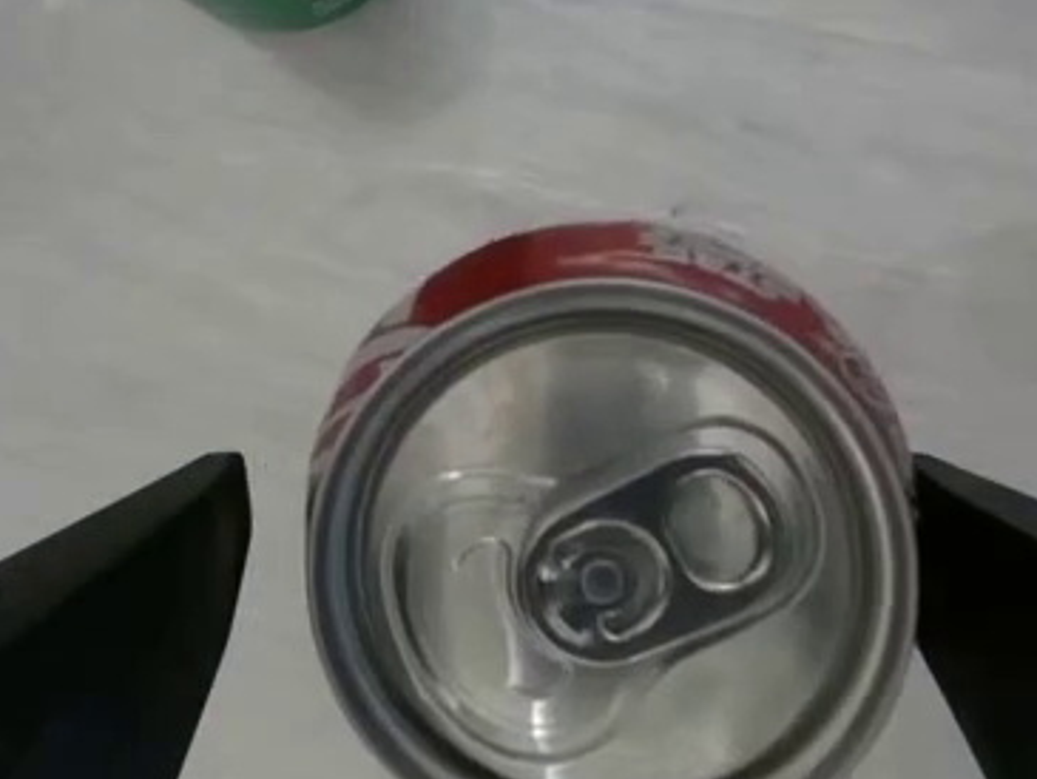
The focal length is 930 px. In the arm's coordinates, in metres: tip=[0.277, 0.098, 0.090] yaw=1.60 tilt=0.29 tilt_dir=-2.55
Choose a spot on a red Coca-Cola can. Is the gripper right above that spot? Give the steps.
Red Coca-Cola can: pixel (612, 564)
Where the gripper would land: (580, 505)
Offset right in the image ≈ 0.005 m
Offset up in the image ≈ 0.000 m
Image right, in the arm's axes = (cos(yaw), sin(yaw)) = (cos(1.60), sin(1.60)) = (-0.029, 1.000)
Image up, in the arm's axes = (-sin(yaw), cos(yaw)) = (-1.000, -0.029)
Move = offset right × image right + offset up × image up = 0.005 × (-0.029, 1.000) + 0.000 × (-1.000, -0.029) = (0.000, 0.005) m
Target = tip + move = (0.277, 0.098) + (0.000, 0.005) = (0.277, 0.103) m
Length of the move = √(0.000² + 0.005²) = 0.005 m
Lined up (within 0.02 m)? 0.005 < 0.02, so yes
